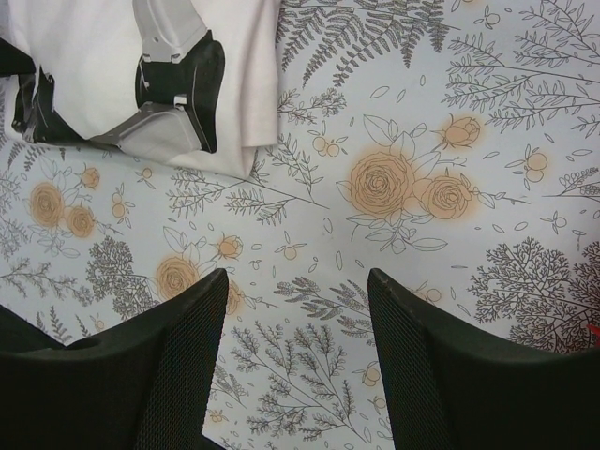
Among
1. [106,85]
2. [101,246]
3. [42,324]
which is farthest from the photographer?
[42,324]

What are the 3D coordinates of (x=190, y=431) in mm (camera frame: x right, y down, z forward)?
(-30, 55, 100)

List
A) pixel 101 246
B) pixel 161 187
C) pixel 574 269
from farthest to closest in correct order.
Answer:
pixel 101 246
pixel 161 187
pixel 574 269

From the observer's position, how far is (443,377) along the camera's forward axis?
70 mm

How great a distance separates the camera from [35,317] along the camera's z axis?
0.339 meters

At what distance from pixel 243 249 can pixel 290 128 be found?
92 millimetres

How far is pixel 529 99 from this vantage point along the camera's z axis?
0.206 metres

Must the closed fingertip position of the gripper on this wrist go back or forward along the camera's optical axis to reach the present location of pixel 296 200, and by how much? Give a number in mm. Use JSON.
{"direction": "forward", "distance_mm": 104}

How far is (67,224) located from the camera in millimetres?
318

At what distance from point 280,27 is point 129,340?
0.766 ft

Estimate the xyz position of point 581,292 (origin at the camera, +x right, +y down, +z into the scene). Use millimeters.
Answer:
(160, 36, 207)

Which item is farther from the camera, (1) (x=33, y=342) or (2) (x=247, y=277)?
(1) (x=33, y=342)

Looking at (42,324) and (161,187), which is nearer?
(161,187)

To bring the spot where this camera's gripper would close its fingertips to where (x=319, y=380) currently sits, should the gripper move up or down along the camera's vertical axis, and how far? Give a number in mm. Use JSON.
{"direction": "down", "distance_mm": 88}

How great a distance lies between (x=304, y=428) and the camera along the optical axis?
266 millimetres

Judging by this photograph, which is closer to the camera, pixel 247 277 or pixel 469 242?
pixel 469 242

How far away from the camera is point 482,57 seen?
0.212m

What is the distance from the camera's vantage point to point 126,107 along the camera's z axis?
0.791 feet

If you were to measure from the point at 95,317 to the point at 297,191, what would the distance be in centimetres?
21.4

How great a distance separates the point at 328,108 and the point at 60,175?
0.789 ft

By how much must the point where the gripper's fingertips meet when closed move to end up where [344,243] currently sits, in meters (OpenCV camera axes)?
(0.031, -0.010, 0.096)

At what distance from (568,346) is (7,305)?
45.7 centimetres

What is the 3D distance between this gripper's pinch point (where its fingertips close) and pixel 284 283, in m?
0.114

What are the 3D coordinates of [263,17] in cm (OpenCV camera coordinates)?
(-2.3, -13.2, 22.8)

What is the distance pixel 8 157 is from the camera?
0.333 meters

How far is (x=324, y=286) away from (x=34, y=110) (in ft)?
0.860

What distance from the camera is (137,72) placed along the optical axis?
0.772 ft
